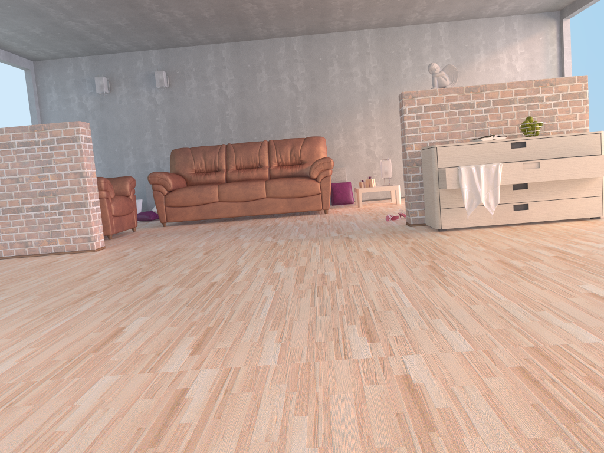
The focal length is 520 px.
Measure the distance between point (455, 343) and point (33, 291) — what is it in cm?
223

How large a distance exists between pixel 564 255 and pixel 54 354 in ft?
7.28

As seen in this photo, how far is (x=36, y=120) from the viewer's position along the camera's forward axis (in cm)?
775

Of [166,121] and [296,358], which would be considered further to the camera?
[166,121]

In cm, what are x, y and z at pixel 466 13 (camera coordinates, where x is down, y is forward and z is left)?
(-291, 713, -225)

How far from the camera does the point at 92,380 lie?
138 centimetres

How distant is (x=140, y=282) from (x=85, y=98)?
19.7 ft

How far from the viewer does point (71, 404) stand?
123 centimetres

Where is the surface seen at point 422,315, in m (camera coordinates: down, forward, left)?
(0.29, 1.71, -0.39)

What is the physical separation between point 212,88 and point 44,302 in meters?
5.79

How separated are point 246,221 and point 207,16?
2557 mm

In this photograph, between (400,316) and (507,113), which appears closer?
(400,316)

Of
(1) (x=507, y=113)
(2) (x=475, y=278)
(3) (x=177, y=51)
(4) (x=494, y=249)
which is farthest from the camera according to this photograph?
(3) (x=177, y=51)

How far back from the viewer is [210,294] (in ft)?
7.58

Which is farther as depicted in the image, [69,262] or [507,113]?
[507,113]

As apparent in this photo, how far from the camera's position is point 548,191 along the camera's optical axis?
3.65 m

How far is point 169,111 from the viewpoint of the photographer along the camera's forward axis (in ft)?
25.4

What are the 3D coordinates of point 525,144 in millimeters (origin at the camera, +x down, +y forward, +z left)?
(-570, 3647, -1561)

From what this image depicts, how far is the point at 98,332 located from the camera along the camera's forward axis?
184 centimetres

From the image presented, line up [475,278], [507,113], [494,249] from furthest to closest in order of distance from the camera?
[507,113] → [494,249] → [475,278]

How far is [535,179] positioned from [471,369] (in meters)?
2.55

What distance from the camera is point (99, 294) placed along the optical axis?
252cm

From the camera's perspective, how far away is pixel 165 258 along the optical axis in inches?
140
